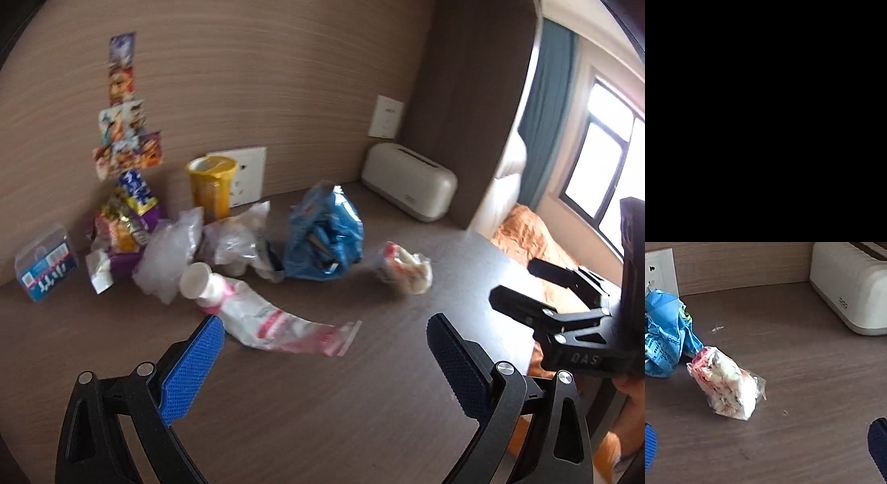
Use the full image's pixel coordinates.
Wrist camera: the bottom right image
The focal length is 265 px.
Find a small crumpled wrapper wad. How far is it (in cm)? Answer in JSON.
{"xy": [726, 385], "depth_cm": 21.2}
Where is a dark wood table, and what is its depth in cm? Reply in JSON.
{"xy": [806, 456], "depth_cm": 20.4}
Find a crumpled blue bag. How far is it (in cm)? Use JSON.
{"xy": [660, 336], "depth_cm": 23.4}
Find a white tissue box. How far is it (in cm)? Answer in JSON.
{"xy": [868, 295], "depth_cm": 29.0}
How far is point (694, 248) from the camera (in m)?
0.366
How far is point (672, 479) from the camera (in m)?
0.184
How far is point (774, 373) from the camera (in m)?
0.278
